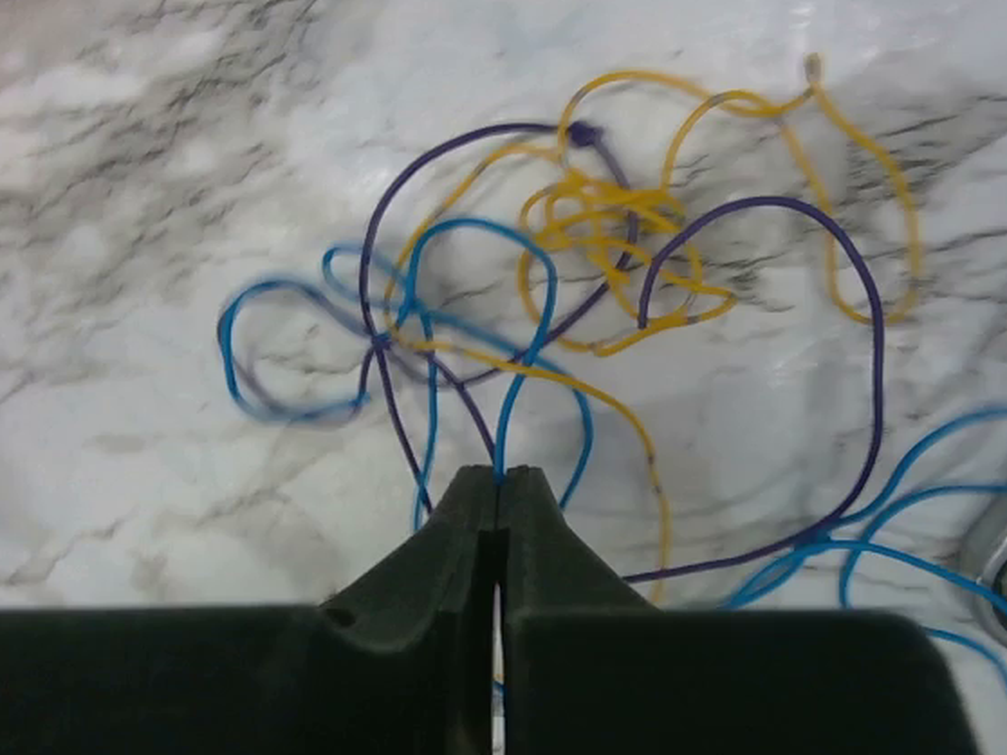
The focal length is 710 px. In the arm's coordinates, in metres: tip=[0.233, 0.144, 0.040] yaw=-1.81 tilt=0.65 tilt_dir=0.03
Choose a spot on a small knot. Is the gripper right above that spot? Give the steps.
Small knot: at (583, 132)
Spot straight below the gripper: (530, 441)
Error right in the image ~ 0.013 m
Error up in the image ~ 0.072 m
Image right, in the arm's axes = (cos(yaw), sin(yaw)) = (cos(-1.81), sin(-1.81)) = (-0.237, -0.972)
Image up, in the arm's axes = (-sin(yaw), cos(yaw)) = (0.972, -0.237)
Move = error right * image right + error up * image up = 0.013 * (-0.237, -0.972) + 0.072 * (0.972, -0.237) = (0.067, -0.030) m
Goal = tip + move = (0.233, 0.144) + (0.067, -0.030) = (0.300, 0.114) m
Length of the move = sqrt(0.067**2 + (-0.030)**2) = 0.073 m
Lined up (within 0.02 m)? 0.073 >= 0.02, so no
